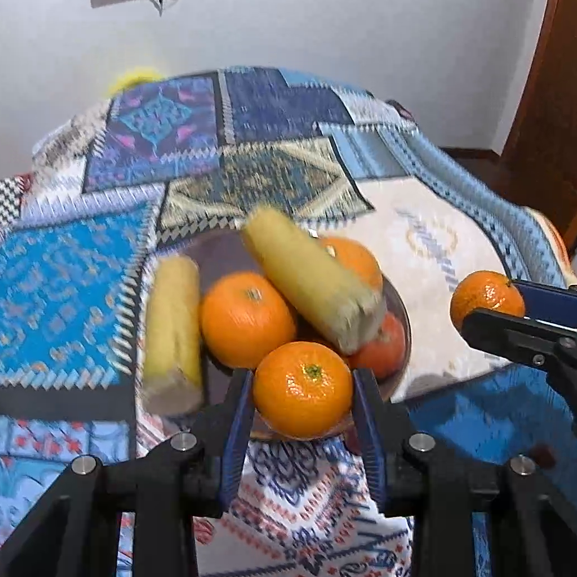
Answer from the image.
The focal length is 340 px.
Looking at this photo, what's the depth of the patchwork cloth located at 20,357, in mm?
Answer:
About 198mm
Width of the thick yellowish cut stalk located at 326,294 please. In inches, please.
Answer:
About 1.4in
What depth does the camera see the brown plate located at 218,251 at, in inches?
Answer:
About 11.1in
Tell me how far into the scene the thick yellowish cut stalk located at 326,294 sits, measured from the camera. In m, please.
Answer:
About 0.186m
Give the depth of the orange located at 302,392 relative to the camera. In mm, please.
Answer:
About 103mm
